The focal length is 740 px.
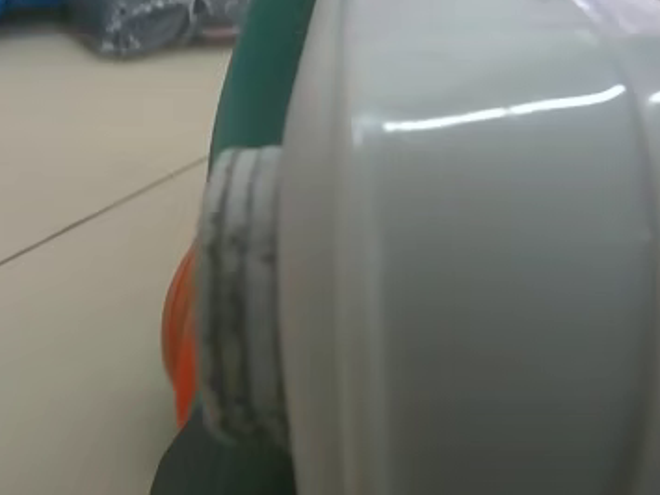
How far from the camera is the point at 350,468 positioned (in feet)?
0.17

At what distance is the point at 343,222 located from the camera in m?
0.05

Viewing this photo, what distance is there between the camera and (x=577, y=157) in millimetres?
52

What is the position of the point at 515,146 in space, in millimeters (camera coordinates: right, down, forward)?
(13, -7, 52)

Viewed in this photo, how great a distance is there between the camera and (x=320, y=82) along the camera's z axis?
5.8 cm

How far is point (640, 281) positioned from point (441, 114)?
0.02 meters

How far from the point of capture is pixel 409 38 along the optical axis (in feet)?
0.20

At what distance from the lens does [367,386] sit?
51 mm

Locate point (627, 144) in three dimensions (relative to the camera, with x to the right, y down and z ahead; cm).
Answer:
(2.1, -0.7, 5.2)

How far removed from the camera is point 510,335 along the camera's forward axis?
0.164 feet

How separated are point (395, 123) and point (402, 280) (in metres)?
0.01

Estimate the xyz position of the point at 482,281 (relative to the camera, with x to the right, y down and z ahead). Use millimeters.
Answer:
(10, 2, 50)

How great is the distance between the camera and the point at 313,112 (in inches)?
2.22

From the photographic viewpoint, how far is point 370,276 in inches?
1.99
